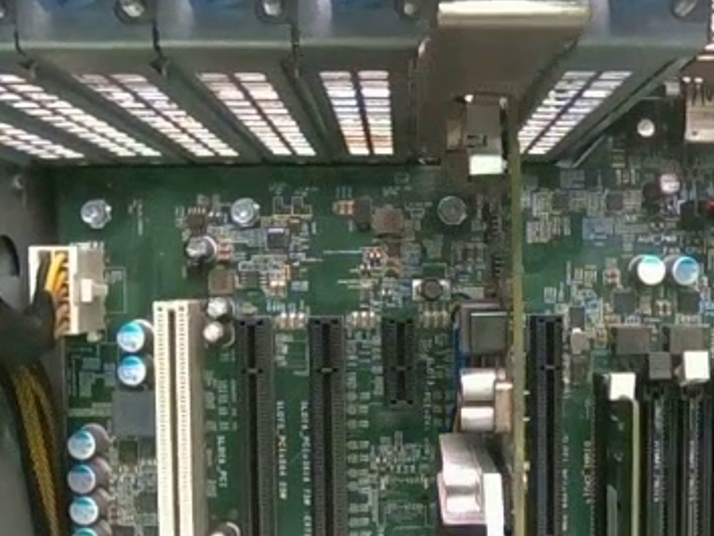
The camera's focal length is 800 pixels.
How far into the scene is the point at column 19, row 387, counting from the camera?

20.9 centimeters

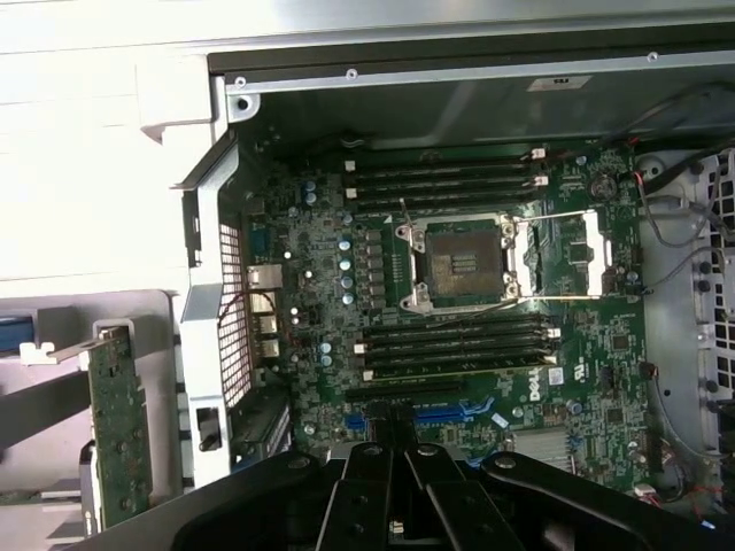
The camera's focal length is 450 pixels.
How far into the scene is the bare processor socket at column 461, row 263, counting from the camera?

35.2 centimeters

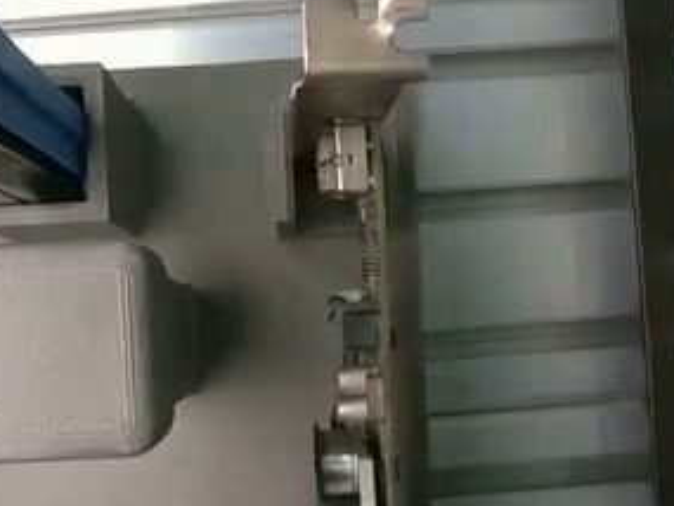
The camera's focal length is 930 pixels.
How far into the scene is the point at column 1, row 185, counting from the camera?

19.7 centimeters

